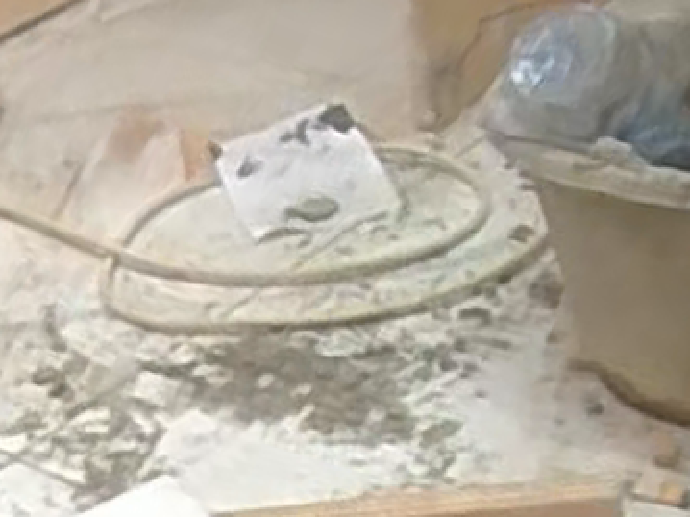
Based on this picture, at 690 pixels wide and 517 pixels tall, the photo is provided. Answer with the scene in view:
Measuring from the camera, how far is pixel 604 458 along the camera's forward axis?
72.1 cm

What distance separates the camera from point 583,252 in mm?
703

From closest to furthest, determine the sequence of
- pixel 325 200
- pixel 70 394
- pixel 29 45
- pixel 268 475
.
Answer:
pixel 268 475 < pixel 70 394 < pixel 325 200 < pixel 29 45

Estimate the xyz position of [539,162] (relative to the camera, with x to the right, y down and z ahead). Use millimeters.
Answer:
(87, -43, 673)

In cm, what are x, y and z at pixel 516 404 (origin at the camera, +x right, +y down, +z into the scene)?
(8.9, 7.6, 77.8)

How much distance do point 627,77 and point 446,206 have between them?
34.4cm

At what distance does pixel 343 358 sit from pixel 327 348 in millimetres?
15

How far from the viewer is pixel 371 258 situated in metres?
0.929

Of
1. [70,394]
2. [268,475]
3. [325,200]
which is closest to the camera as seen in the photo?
[268,475]

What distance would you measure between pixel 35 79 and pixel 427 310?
0.569 m

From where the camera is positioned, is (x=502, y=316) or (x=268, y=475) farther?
(x=502, y=316)

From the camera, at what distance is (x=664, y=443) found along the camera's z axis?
2.369ft

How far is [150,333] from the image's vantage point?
0.890 meters

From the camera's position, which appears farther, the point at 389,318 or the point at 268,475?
the point at 389,318

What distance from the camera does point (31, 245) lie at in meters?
1.014

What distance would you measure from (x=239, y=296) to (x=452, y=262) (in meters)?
0.131

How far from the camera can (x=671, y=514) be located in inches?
26.89

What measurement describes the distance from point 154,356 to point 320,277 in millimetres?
117

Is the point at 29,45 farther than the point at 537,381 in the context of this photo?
Yes

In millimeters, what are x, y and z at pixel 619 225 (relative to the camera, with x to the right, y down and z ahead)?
(122, -14, 662)

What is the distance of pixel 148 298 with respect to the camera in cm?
92.2

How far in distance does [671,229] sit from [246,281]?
0.344 m

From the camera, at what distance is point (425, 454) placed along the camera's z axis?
2.450 ft
